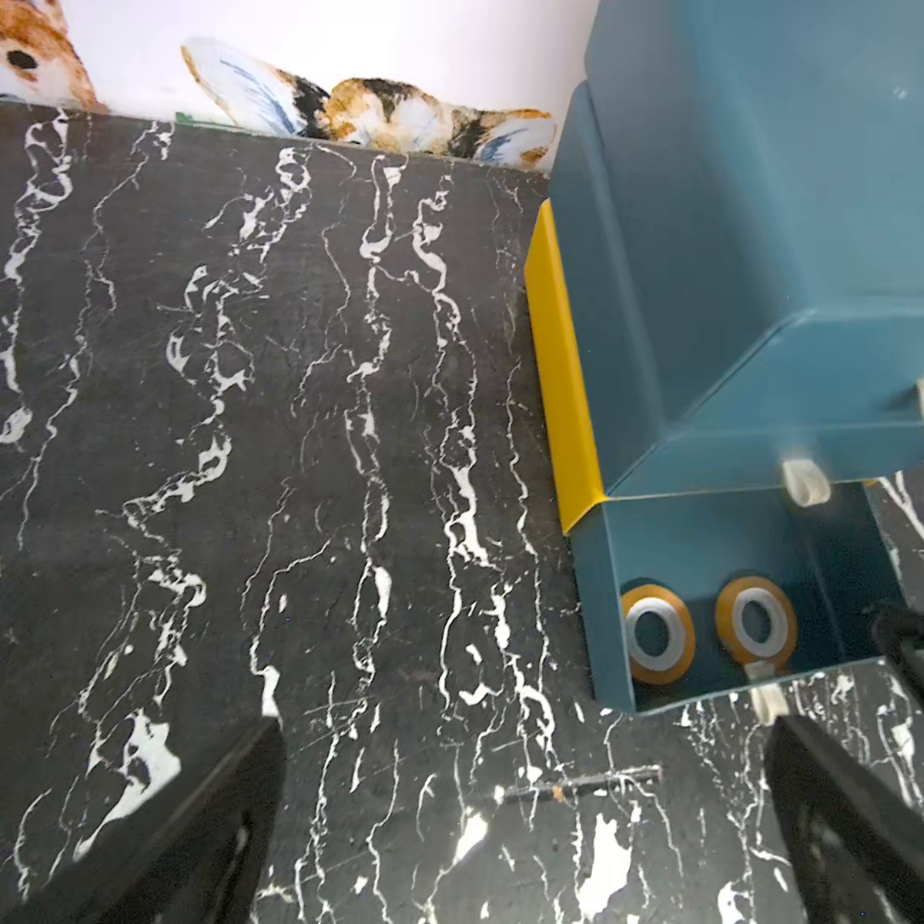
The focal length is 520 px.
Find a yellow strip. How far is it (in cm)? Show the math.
Location: (564, 396)
Opposite edges: (535, 224), (584, 514)
Size in pixels = sqrt((584 - 535)**2 + (514 - 224)**2) = 294 px
Actual size ~ 19.4 cm
Distance = focal length * actual size / size in pixels = 520 * 19.4 / 294 = 34.3 cm
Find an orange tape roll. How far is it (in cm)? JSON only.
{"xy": [661, 668], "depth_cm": 30.9}
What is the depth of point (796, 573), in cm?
36.4
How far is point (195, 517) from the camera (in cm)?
29.4
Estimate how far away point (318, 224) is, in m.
0.388
